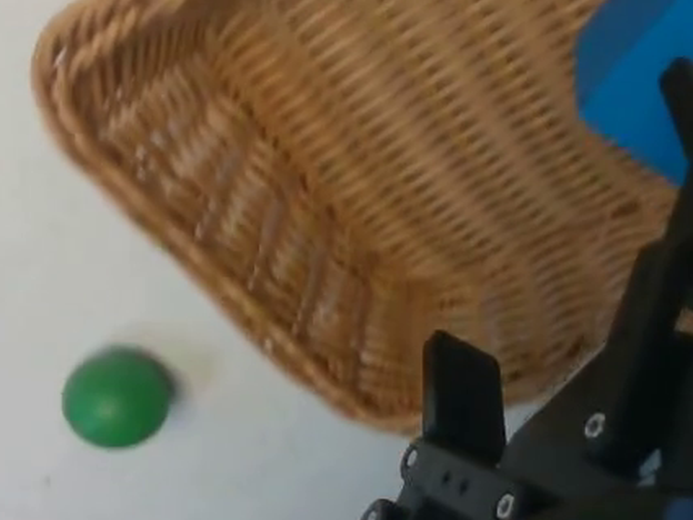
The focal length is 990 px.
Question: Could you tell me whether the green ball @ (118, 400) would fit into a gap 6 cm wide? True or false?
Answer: true

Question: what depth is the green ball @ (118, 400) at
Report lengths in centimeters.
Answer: ~42.0 cm

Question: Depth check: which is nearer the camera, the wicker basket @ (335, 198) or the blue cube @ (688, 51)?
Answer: the blue cube

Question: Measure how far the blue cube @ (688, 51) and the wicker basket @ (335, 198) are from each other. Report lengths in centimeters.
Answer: ~15.1 cm

